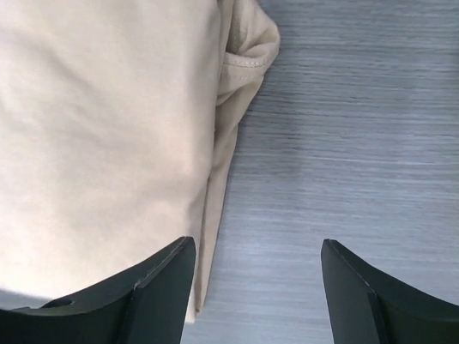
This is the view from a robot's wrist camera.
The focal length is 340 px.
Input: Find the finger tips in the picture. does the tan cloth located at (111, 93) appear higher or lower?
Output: Higher
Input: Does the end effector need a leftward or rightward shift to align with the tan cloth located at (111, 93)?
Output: Left
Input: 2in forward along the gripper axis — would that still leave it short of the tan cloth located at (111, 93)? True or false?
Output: True
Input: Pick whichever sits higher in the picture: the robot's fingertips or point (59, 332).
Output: The robot's fingertips
